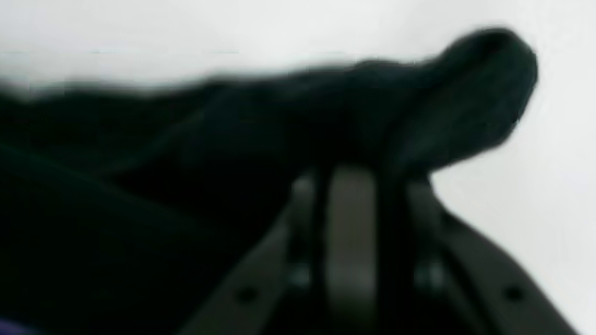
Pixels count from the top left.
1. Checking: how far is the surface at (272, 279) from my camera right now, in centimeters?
8.8
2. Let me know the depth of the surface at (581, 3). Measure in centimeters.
31.6
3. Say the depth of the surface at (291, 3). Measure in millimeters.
310
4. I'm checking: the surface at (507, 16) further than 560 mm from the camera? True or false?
false
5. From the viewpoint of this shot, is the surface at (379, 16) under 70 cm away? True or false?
true
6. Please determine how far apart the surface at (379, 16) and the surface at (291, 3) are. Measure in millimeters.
44
